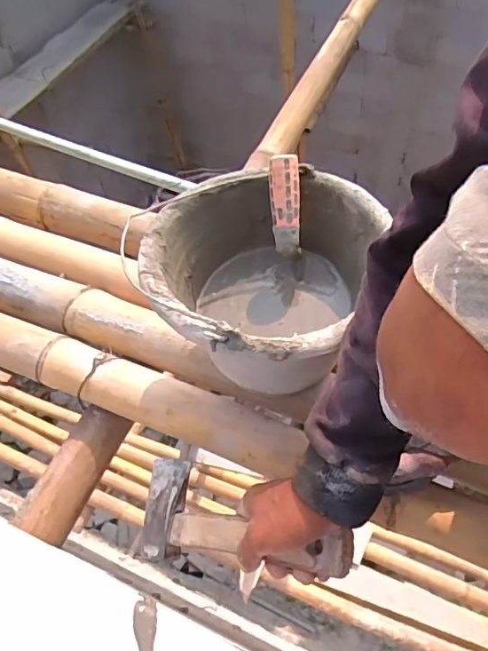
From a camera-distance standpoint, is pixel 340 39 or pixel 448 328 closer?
pixel 448 328

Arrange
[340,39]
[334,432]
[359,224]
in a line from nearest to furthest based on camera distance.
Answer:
[334,432], [359,224], [340,39]

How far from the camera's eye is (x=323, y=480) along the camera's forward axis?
40.1cm

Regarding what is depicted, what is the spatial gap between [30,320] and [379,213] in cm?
47.7

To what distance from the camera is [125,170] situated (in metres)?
0.931

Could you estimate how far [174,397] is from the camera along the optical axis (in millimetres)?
590

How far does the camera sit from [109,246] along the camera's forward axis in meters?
0.780

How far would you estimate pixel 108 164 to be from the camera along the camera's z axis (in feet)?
3.055

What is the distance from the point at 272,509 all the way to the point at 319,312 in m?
0.233

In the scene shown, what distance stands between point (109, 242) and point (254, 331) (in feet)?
1.067

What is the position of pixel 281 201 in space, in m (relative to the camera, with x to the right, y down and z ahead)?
(0.040, -0.130, 0.529)

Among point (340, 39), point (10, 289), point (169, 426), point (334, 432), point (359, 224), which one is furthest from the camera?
point (340, 39)

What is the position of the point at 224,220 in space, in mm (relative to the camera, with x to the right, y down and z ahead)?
(-20, -119, 580)

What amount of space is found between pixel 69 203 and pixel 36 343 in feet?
0.818

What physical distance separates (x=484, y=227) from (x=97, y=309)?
0.584m

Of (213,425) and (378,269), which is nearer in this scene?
(378,269)

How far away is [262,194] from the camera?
0.572m

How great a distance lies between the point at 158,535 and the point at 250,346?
0.240m

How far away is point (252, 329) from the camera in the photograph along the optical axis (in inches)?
22.26

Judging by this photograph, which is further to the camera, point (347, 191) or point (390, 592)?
point (390, 592)

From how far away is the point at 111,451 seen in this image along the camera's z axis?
2.142 feet

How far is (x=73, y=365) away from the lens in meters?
0.647

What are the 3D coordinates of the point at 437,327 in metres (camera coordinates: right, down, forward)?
(0.059, 0.000, 0.151)
